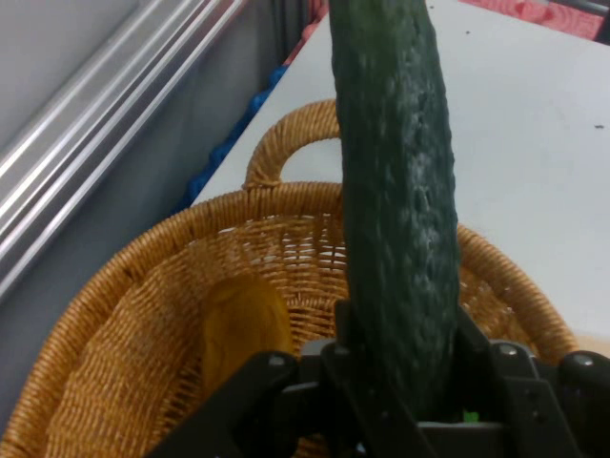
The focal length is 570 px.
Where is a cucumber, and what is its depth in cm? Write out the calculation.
Pixel: (396, 211)
Endpoints: (345, 209), (454, 201)
Size in the image = sqrt((454 - 345)**2 + (209 - 201)**2) = 109 px
Actual size ~ 2.7 cm
Distance = focal length * actual size / size in the image = 570 * 2.7 / 109 = 14.1 cm
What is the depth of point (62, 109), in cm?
54.5
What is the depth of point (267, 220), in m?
0.331
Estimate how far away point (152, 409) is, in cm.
31.9
